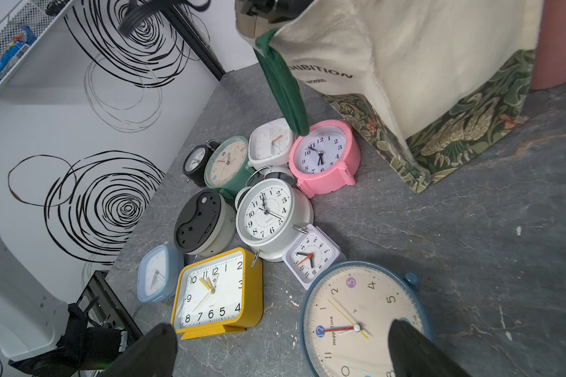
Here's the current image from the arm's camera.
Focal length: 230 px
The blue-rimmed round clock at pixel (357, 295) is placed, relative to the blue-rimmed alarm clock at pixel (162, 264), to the right in this shot.
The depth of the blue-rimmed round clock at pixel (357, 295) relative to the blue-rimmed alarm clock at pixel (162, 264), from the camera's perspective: closer.
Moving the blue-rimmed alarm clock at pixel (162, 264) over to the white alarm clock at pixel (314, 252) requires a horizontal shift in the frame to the right.
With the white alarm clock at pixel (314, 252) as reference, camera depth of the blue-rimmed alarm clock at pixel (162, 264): farther.
